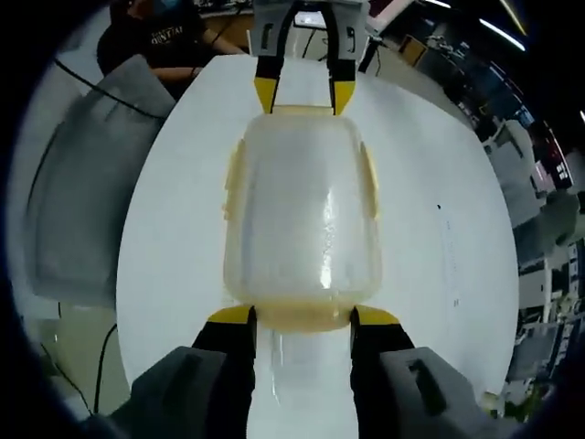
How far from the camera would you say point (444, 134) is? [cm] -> 46.5cm
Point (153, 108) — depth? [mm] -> 277mm
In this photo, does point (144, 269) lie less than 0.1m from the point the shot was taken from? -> No
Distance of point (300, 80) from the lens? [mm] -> 395mm
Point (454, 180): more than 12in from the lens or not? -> Yes
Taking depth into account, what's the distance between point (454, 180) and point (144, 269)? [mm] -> 686mm
